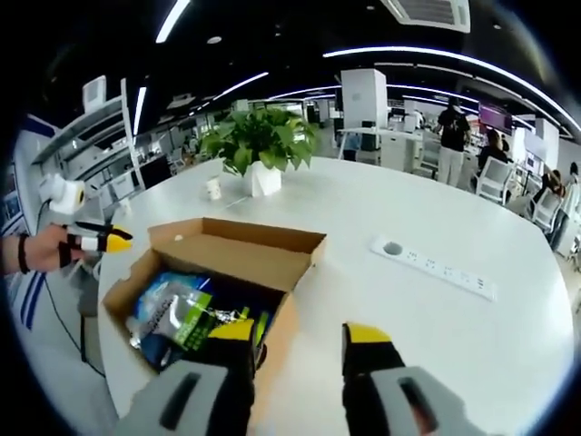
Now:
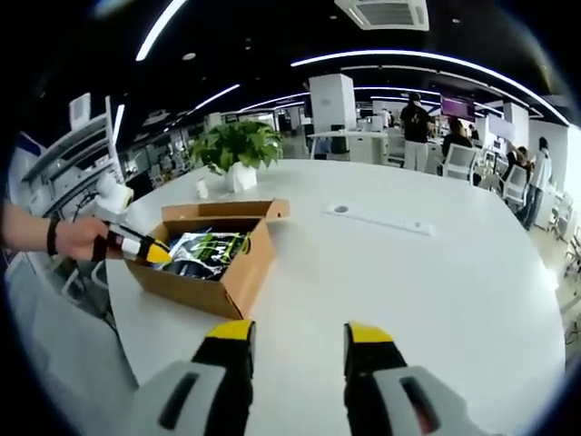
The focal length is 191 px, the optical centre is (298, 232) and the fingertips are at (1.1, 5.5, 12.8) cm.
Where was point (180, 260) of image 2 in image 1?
[162, 335]
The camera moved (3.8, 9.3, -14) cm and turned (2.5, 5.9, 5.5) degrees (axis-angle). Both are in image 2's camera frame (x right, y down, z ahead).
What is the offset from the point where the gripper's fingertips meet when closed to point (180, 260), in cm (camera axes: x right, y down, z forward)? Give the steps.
In image 1: (162, 335)
Lens distortion: too large to triangulate
Estimated depth: about 27.2 cm
Right of the camera: about -19.6 cm
Down from the camera: about 4.6 cm
From the fingertips = (right, down, depth) - fingertips = (-19.6, 4.6, 27.2) - (1.1, 5.5, 12.8) = (-20.7, -0.9, 14.4) cm
Is that point where the fingertips would close? no
